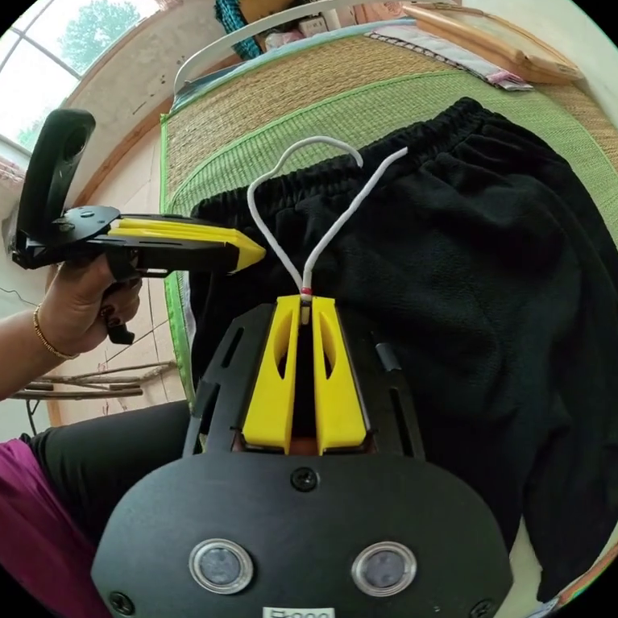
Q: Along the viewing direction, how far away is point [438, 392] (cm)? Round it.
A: 14
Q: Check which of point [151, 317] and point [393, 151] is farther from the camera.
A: point [151, 317]
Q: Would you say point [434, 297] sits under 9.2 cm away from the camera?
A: No.
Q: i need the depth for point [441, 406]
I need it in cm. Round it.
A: 14
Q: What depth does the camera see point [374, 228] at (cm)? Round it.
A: 17
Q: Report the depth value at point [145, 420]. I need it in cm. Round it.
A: 21
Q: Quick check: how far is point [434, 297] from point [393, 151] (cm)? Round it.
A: 14
